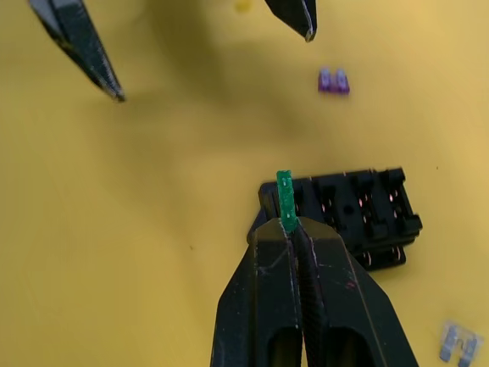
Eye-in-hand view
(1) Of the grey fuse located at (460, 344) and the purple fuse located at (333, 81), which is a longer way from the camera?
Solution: purple fuse
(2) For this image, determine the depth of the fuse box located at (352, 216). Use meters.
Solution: 0.143
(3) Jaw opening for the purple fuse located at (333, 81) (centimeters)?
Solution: 1.8
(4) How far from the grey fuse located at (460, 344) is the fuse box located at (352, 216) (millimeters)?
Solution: 83
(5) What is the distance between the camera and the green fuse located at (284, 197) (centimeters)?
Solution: 10.1
